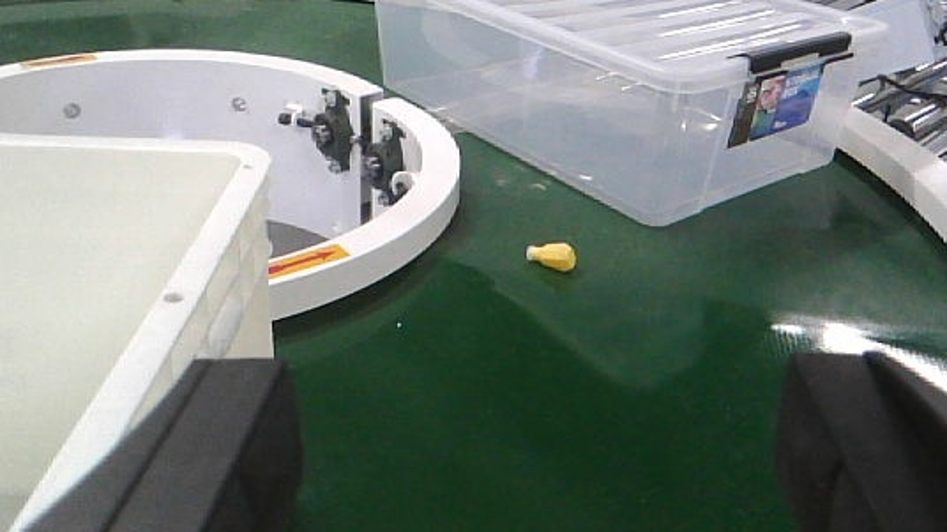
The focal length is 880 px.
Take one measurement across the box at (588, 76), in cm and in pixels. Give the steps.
Real size ≈ 60.6 cm
Edges: (379, 22), (835, 141)
Size in pixels = sqrt((835 - 379)^2 + (141 - 22)^2) = 471 px
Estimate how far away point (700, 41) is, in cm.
91.3
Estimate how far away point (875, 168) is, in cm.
103.3
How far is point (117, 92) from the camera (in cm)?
114.4
